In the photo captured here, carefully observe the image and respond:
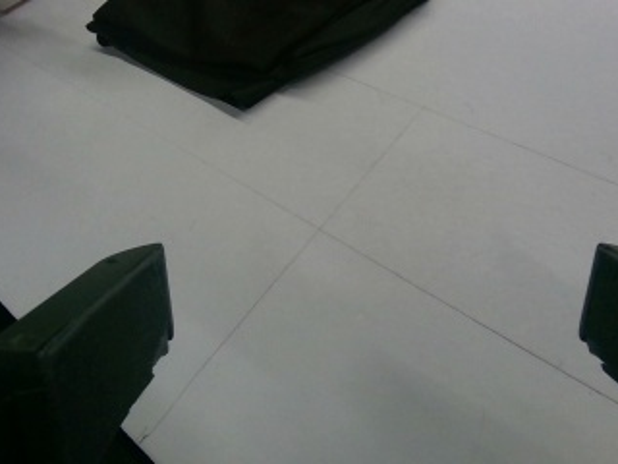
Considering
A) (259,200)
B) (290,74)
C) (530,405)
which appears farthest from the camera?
(290,74)

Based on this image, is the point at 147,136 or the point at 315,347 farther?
the point at 147,136

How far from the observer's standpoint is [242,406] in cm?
15.4

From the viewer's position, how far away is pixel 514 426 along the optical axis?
13.6 cm

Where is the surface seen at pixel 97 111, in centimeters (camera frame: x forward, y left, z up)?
(25.8, 12.6, 7.2)

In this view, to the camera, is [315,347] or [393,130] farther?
[393,130]

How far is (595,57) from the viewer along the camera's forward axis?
0.224 meters

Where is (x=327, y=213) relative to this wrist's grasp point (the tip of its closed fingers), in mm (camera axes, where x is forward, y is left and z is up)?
(82, 7, 17)

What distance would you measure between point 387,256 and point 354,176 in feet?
0.152

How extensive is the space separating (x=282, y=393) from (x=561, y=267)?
0.120 metres

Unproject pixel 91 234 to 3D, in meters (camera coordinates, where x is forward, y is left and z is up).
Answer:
(0.208, 0.104, -0.001)

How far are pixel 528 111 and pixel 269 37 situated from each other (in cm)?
14.8

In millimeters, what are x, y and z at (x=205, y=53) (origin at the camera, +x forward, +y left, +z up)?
(250, 60, 105)

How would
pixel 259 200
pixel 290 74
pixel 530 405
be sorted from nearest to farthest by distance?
pixel 530 405
pixel 259 200
pixel 290 74

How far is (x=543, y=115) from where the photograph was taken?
0.207m

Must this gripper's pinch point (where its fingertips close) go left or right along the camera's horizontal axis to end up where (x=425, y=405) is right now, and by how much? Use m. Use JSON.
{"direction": "right", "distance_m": 0.025}

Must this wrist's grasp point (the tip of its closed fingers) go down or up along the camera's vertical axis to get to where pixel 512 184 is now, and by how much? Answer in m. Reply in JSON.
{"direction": "up", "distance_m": 0.030}

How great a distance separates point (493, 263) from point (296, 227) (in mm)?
86

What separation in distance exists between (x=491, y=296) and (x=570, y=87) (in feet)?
0.440

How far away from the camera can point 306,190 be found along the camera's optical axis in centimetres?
20.3

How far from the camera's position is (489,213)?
0.594 feet

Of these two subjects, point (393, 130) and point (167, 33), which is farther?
point (167, 33)

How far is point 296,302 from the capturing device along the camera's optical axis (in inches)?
6.78

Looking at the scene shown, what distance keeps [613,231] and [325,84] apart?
164 mm

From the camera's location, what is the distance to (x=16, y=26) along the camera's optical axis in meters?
0.325

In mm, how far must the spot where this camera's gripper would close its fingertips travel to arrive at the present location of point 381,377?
61

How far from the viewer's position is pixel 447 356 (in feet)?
0.496
